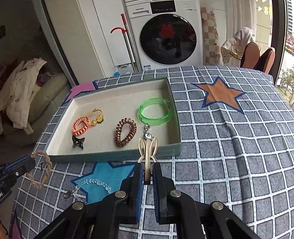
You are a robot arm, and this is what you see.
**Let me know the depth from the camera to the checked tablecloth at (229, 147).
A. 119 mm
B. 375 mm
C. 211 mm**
C

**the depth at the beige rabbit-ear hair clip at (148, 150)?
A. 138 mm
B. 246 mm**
A

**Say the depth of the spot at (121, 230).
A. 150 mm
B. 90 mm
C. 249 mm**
A

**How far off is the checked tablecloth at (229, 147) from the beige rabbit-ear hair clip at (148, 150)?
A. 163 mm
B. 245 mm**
A

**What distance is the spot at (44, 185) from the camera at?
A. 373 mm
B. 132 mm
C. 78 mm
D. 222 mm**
D

